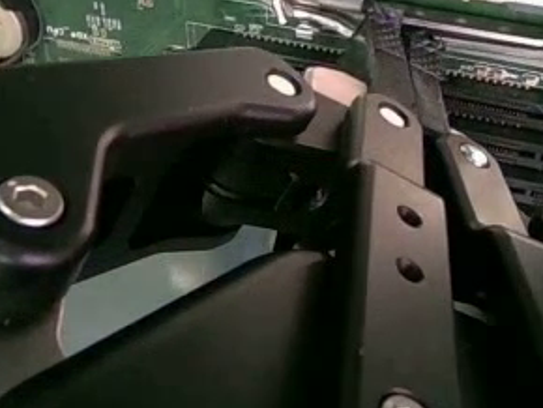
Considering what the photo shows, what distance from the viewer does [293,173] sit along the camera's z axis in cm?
11.0

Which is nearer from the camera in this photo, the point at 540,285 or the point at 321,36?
the point at 540,285

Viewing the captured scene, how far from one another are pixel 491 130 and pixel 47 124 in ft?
0.336

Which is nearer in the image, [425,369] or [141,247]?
[425,369]

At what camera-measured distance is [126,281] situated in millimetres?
174

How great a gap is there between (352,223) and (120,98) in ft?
0.105

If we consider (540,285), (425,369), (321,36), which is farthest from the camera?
(321,36)

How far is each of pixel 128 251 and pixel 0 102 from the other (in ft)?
0.094

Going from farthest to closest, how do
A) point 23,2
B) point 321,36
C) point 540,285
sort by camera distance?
point 23,2 → point 321,36 → point 540,285

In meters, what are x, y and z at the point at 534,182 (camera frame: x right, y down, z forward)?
(0.058, -0.005, 0.162)

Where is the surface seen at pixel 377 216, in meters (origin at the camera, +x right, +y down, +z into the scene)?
(0.013, 0.001, 0.089)

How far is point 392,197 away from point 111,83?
0.124 feet

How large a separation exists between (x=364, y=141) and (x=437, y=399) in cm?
4.5

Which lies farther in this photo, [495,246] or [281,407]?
[495,246]

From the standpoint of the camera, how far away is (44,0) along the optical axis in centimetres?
17.8

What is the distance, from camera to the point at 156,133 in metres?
0.091

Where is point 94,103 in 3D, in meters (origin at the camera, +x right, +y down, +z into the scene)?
(-0.021, -0.012, 0.088)

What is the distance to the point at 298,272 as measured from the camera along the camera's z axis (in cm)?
8.7

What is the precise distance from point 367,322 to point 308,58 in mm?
97

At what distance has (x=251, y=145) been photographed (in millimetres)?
106

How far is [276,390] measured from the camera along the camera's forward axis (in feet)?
0.237

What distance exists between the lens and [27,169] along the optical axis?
77 millimetres

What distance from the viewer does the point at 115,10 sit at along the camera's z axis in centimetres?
17.3
